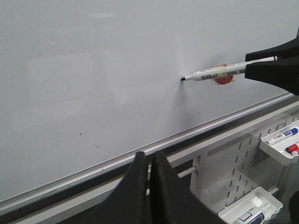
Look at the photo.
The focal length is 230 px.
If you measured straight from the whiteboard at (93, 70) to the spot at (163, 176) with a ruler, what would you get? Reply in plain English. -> The distance from the whiteboard at (93, 70) to the spot at (163, 176) is 20.9 centimetres.
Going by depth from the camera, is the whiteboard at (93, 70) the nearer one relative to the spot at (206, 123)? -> Yes.
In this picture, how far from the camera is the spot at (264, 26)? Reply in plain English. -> The z-distance from the camera to the spot at (264, 26) is 41.5 centimetres.
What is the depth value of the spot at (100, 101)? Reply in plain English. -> Along the camera's viewing axis, the spot at (100, 101) is 29.4 centimetres out.
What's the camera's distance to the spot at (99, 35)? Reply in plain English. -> From the lens, the spot at (99, 35) is about 26.0 centimetres away.
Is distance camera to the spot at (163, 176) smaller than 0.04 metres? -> No.
